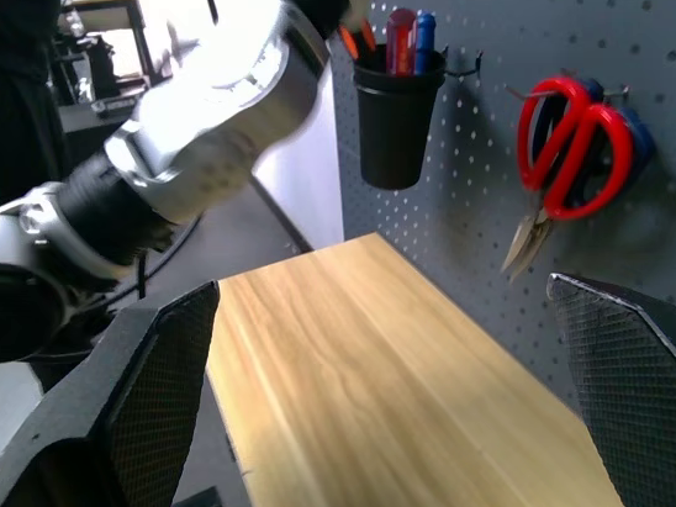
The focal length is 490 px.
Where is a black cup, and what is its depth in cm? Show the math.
Location: (394, 104)
Edges: (359, 113), (430, 123)
Size in pixels = sqrt((430 - 359)**2 + (123 - 113)**2) = 72 px
Physical size ~ 6.4 cm
Depth = focal length * physical size / size in pixels = 490 * 6.4 / 72 = 43.6 cm
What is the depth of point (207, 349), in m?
0.098
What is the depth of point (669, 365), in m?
0.068
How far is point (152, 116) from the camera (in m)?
0.249
